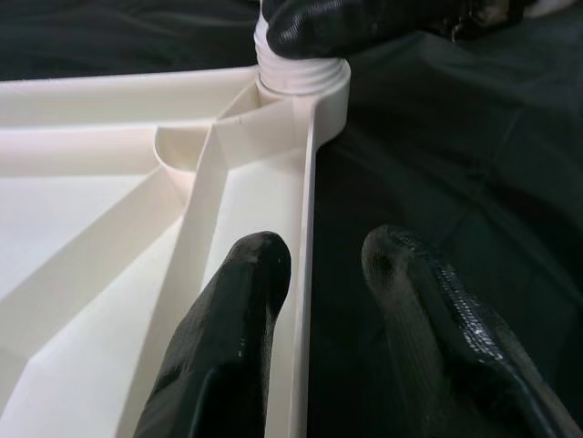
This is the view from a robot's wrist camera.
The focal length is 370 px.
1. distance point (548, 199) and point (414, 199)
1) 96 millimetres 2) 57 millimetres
2
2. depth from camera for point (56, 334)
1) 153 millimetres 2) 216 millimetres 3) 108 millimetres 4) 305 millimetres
1
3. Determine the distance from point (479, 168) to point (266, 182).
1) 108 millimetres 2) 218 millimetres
1
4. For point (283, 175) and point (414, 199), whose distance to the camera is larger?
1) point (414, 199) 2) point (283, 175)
2
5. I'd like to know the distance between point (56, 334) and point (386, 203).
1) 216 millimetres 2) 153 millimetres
2
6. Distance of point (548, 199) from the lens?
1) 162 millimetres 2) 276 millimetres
1
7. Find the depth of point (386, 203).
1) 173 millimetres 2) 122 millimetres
1
